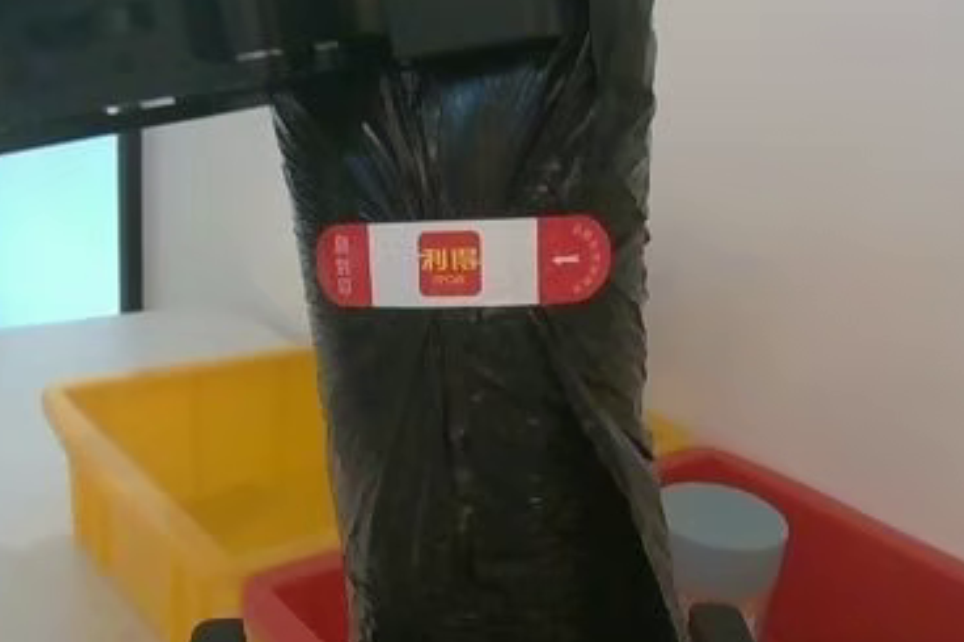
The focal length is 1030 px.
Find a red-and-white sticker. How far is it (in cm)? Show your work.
Pixel: (554, 260)
Edge pixels: (317, 269), (611, 259)
Apparent size = sqrt((611 - 317)^2 + (269 - 259)^2) = 294 px
True size ≈ 3.5 cm
Distance from the camera = focal length * true size / apparent size = 1030 * 3.5 / 294 = 12.3 cm
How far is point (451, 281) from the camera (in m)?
0.116
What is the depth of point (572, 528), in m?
0.127
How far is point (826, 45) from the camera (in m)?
0.391
